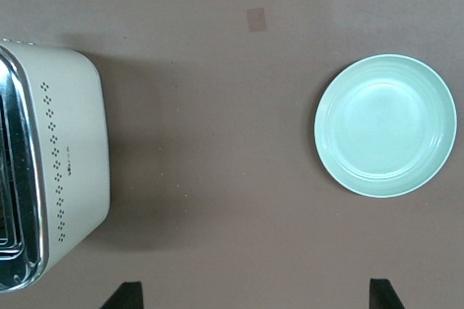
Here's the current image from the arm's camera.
### To tow the toaster further from the centre of the photo, which side of it should the rope be tied to, left or right?
left

### A stop to keep the toaster from being shoved away by the gripper should go on which side of the toaster, right or left, in the camera's view?
left

